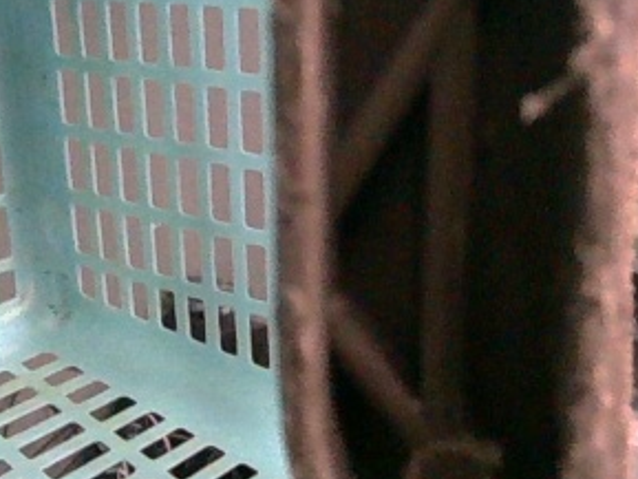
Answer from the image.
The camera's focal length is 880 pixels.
Guess how far the surface at 193,246 is from the lens. A rough figure will do.
Answer: 32 centimetres
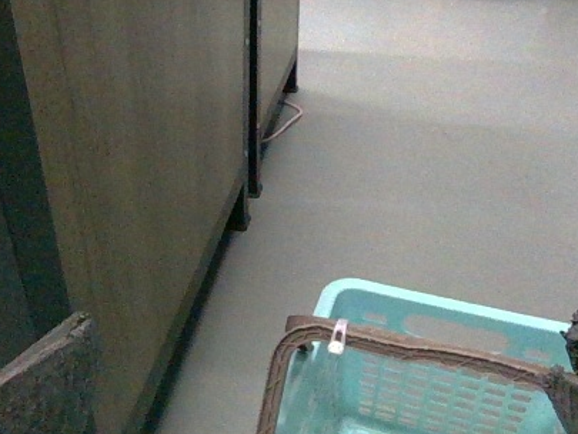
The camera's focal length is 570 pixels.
Guess how far the surface at 246,157 is from the lens. A rough figure will do.
Answer: 104 centimetres
